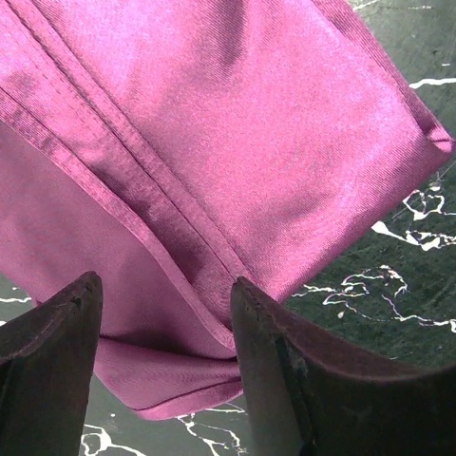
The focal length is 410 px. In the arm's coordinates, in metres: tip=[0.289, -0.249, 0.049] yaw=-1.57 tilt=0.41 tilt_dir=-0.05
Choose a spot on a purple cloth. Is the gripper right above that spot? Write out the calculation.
Purple cloth: pixel (171, 144)
Going straight down, the gripper lands at: (164, 249)
Offset right in the image ≈ 0.003 m
Offset up in the image ≈ 0.042 m
Image right, in the arm's axes = (cos(yaw), sin(yaw)) = (cos(-1.57), sin(-1.57)) = (0.001, -1.000)
Image up, in the arm's axes = (-sin(yaw), cos(yaw)) = (1.000, 0.001)
Move = offset right × image right + offset up × image up = 0.003 × (0.001, -1.000) + 0.042 × (1.000, 0.001) = (0.042, -0.003) m
Target = tip + move = (0.289, -0.249) + (0.042, -0.003) = (0.331, -0.252) m
Length of the move = √(0.042² + (-0.003)²) = 0.042 m
Lined up (within 0.02 m)? 0.042 ≥ 0.02, so no
